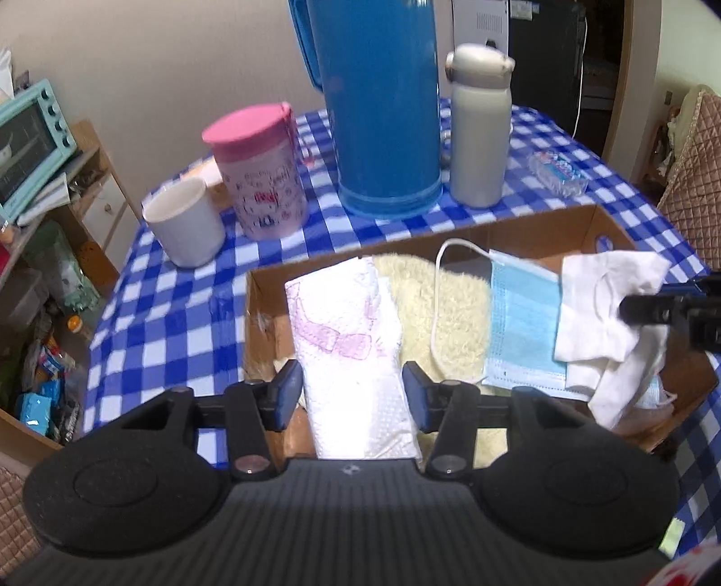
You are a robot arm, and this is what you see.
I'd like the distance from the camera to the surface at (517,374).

Looks like 17.9 cm.

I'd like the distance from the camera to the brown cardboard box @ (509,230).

Looks like 26.8 cm.

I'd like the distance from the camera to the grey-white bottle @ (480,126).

Looks like 30.0 cm.

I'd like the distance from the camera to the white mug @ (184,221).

Looks like 32.1 cm.

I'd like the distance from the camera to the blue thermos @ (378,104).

Looks like 28.5 cm.

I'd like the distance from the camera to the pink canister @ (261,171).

Looks like 31.7 cm.

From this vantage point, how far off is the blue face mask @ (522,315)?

Approximately 18.6 cm.

